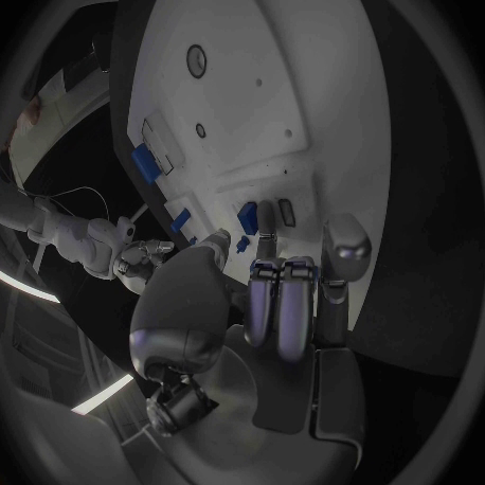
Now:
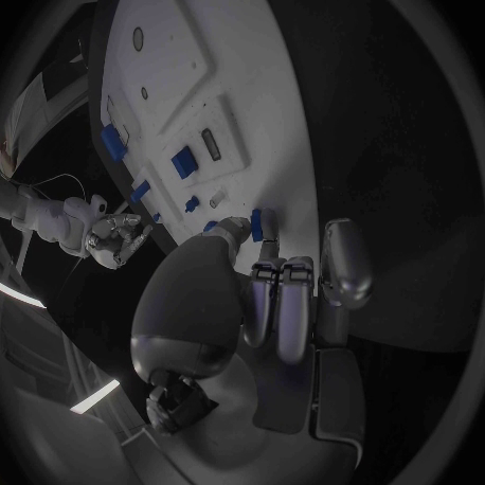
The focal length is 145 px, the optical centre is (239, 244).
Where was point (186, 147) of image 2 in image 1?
[253, 204]
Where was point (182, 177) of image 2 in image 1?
[247, 232]
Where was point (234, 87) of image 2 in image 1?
[325, 169]
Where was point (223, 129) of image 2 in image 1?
[306, 207]
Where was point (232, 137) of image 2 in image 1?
[314, 216]
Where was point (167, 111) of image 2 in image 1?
[234, 162]
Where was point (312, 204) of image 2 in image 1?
[366, 275]
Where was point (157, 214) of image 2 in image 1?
[194, 239]
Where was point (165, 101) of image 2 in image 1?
[233, 150]
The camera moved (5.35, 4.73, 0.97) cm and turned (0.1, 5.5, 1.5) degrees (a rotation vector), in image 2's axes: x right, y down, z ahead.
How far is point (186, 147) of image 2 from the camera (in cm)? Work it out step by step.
Same point in image 1: (253, 204)
Lens distortion: too large to triangulate
Depth by eye ≈ 12.7 cm
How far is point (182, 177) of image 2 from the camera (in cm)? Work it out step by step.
Same point in image 1: (247, 232)
Lens distortion: too large to triangulate
Depth by eye ≈ 13.7 cm
